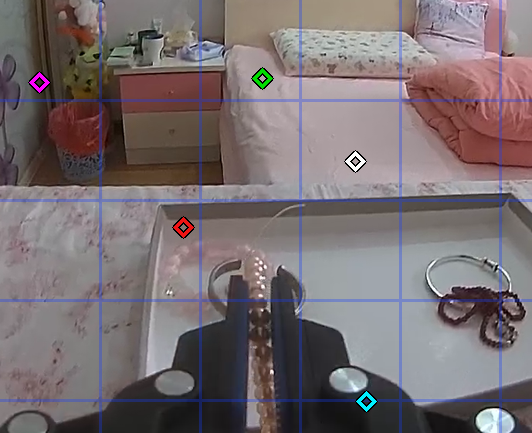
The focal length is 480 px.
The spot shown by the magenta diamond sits 201 centimeters from the camera.
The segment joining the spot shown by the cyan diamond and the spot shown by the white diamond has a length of 117 centimeters.
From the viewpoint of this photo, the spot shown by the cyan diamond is 7 centimeters away.
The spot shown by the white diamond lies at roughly 121 centimeters from the camera.
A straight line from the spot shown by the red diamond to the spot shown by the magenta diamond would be 202 centimeters long.
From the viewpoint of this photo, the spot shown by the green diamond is 175 centimeters away.
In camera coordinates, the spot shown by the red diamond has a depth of 38 centimeters.
